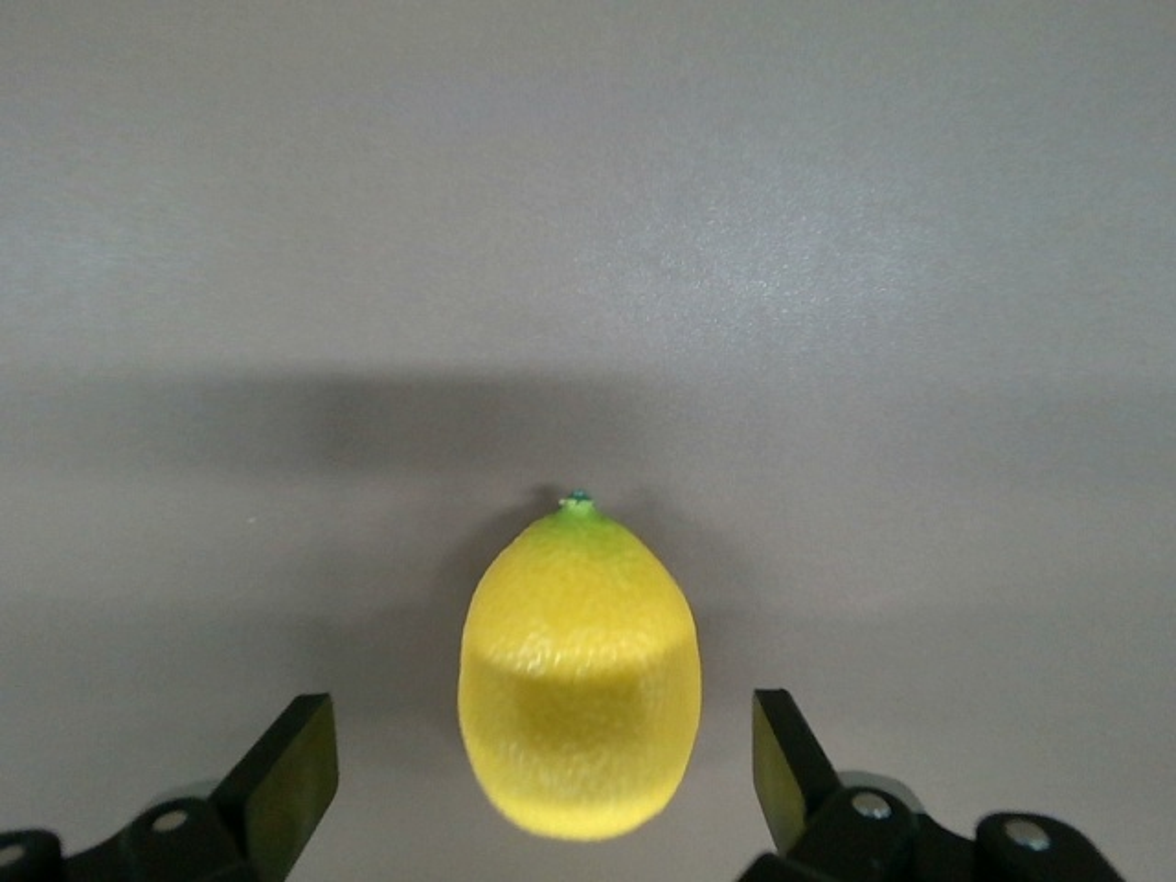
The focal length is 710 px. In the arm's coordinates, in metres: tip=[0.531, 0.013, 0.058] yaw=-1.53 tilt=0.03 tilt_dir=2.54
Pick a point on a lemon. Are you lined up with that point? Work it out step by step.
Lemon: at (581, 671)
Spot straight below the gripper: (545, 702)
Offset right in the image ≈ 0.008 m
Offset up in the image ≈ 0.012 m
Image right, in the arm's axes = (cos(yaw), sin(yaw)) = (cos(-1.53), sin(-1.53)) = (0.041, -0.999)
Image up, in the arm's axes = (-sin(yaw), cos(yaw)) = (0.999, 0.041)
Move = offset right × image right + offset up × image up = 0.008 × (0.041, -0.999) + 0.012 × (0.999, 0.041) = (0.012, -0.008) m
Goal = tip + move = (0.531, 0.013) + (0.012, -0.008) = (0.543, 0.005) m
Length of the move = √(0.012² + (-0.008)²) = 0.014 m
Lined up (within 0.02 m)? 0.014 < 0.02, so yes
